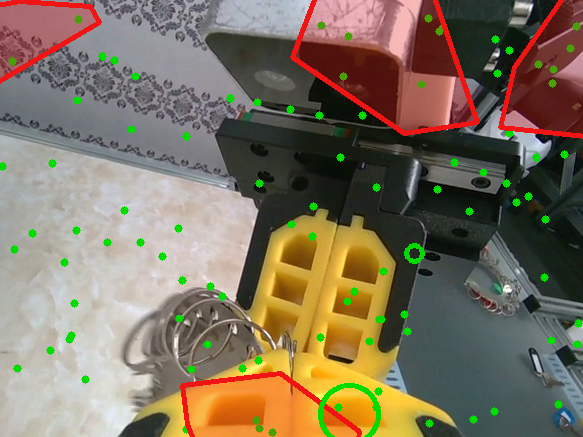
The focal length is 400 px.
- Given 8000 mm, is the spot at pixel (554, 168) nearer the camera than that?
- Yep
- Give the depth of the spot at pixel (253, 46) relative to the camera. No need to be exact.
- About 83 mm
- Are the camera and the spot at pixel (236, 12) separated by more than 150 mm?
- Nope
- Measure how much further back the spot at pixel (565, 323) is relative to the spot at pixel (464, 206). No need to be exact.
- About 673 mm
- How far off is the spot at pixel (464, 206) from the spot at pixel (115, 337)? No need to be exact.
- About 380 mm
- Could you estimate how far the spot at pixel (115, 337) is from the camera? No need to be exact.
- About 405 mm
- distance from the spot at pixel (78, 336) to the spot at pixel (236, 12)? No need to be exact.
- About 403 mm
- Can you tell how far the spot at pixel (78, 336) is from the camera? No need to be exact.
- About 390 mm
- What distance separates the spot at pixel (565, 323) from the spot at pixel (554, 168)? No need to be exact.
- About 3249 mm
